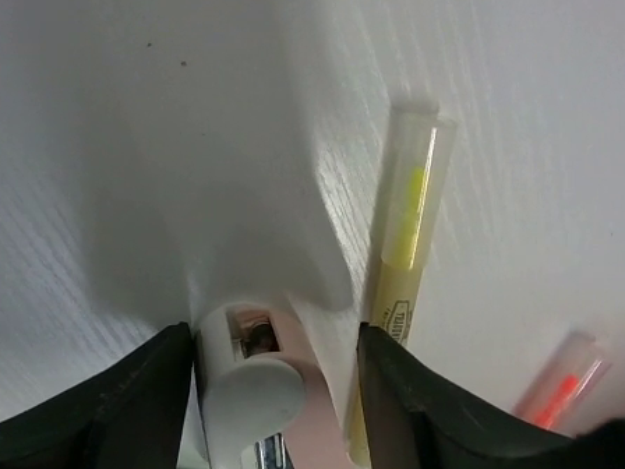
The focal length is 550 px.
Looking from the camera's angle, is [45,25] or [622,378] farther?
[622,378]

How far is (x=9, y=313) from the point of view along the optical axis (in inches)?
5.20

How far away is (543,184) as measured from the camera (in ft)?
0.506

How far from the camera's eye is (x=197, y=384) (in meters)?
0.147

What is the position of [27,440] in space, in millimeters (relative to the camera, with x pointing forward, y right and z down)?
(68, -37, 27)

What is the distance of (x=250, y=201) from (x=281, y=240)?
1.4cm

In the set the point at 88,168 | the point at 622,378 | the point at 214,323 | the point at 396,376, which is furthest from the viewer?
the point at 622,378

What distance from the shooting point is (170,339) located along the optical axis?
0.128 m

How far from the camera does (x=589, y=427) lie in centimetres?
21.0

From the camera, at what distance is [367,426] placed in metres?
0.124

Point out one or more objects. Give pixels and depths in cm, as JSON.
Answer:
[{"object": "red-orange core", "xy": [558, 399], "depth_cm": 19.5}, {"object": "slim tan stick", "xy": [403, 267], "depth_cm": 15.1}]

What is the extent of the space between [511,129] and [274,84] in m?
0.063

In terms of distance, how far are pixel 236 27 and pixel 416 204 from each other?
6.3 centimetres

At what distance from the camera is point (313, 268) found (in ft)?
0.485

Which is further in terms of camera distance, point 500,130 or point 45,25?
point 500,130

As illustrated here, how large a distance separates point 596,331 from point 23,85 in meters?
0.184

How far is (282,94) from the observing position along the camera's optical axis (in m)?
0.126

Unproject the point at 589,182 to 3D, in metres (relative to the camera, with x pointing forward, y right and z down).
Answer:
(0.157, 0.078, -0.015)
